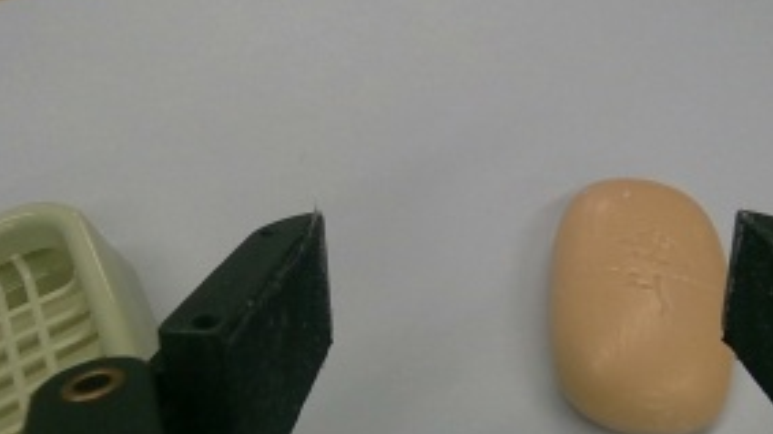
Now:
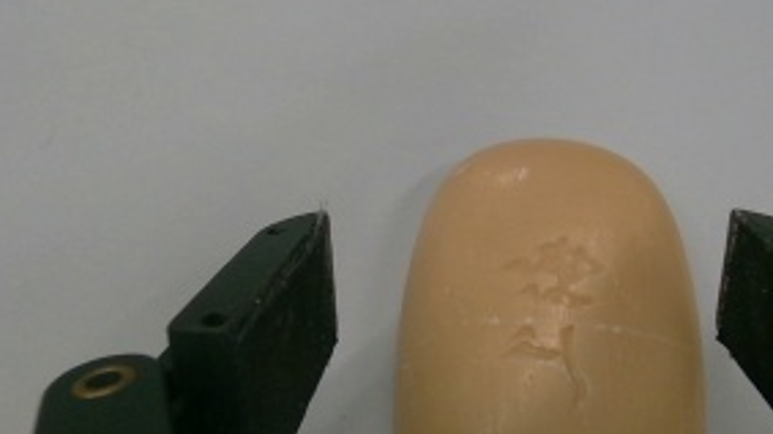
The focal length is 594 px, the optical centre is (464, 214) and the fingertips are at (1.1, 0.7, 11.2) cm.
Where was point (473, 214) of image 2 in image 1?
[592, 219]
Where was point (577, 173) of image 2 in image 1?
[655, 199]
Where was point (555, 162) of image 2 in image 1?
[642, 191]
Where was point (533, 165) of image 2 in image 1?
[631, 190]
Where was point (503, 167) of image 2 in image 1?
[608, 194]
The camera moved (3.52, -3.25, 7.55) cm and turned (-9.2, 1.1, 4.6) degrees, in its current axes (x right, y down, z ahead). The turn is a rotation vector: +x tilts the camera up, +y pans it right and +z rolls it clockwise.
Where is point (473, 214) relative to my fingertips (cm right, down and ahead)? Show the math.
In image 1: (592, 219)
Lens distortion: small
With the camera's turn undone = (592, 219) rotated by (9.2, -1.1, -4.6) degrees = (578, 113)
Disparity in x = 578 - 473 = 105 px
Pixels from centre = 578 - 464 = 114 px
Depth = (focal length * move right - pixels from centre * move ahead) / disparity = (594 * 3.52 - 114 * 7.55) / 105 = (2090.88 - 860.7) / 105 = 1230.18 / 105 = 11.7 cm
Right of the camera = (x - centre x) * depth / focal length = (473 - 464) * 11.7 / 594 = 0.2 cm
Down from the camera = (y - centre y) * depth / focal length = (214 - 214) * 11.7 / 594 = 0.0 cm
From the fingertips = (right, down, depth) - fingertips = (0.2, 0.0, 11.7) - (1.1, 0.7, 11.2) = (-0.9, -0.7, 0.5) cm
Between the fingers? maybe
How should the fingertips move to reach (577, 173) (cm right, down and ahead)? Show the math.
In image 1: (655, 199)
Lens distortion: small
With the camera's turn undone = (655, 199) rotated by (9.2, -1.1, -4.6) degrees = (640, 88)
Disparity in y = 88 - 173 = -85 px
Pixels from centre = 88 - 214 = -126 px
Depth = (focal length * move down - pixels from centre * move ahead) / disparity = (594 * (-3.25) - (-126) * 7.55) / (-85) = (-1930.5 - (-951.3)) / (-85) = -979.2 / (-85) = 11.5 cm
Right of the camera = (x - centre x) * depth / focal length = (577 - 464) * 11.5 / 594 = 2.2 cm
Down from the camera = (y - centre y) * depth / focal length = (173 - 214) * 11.5 / 594 = -0.8 cm
From the fingertips = (right, down, depth) - fingertips = (2.2, -0.8, 11.5) - (1.1, 0.7, 11.2) = (1.1, -1.5, 0.3) cm
Between the fingers? maybe
